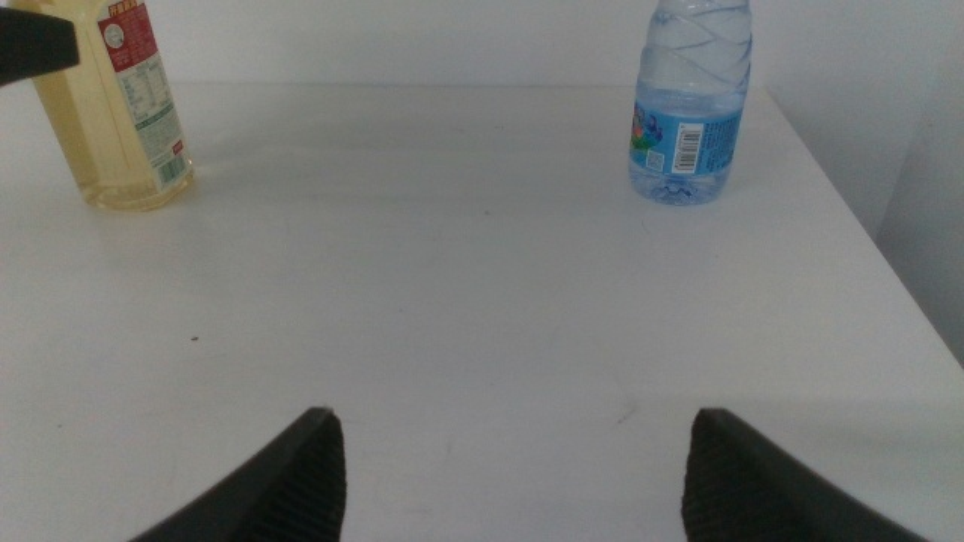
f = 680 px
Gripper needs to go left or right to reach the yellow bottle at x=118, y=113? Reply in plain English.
The side of the gripper that the yellow bottle at x=118, y=113 is on is the left.

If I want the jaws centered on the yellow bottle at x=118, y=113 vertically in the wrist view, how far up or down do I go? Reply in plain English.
The TCP, moving up or down in the tool frame to center on the yellow bottle at x=118, y=113, needs to go 1.7 cm up.

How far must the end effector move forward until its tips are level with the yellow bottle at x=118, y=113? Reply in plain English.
Along the gripper's pointing direction, the yellow bottle at x=118, y=113 lies ahead of the fingertips by 31.2 cm.

